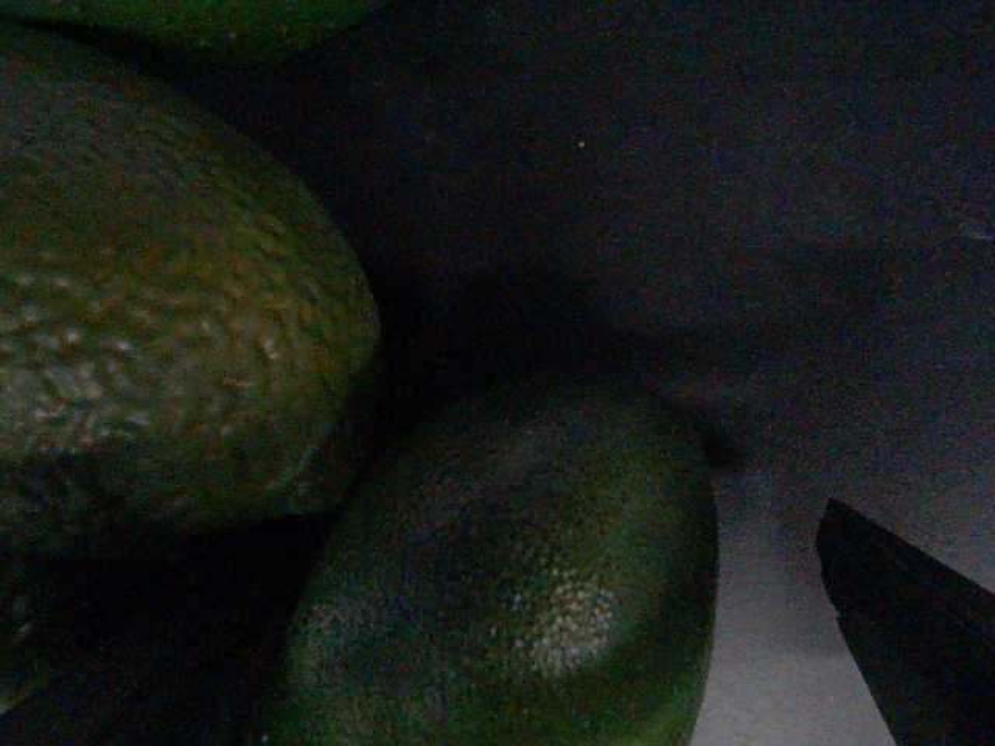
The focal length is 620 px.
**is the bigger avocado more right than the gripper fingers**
no

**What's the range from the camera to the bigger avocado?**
0.065 m

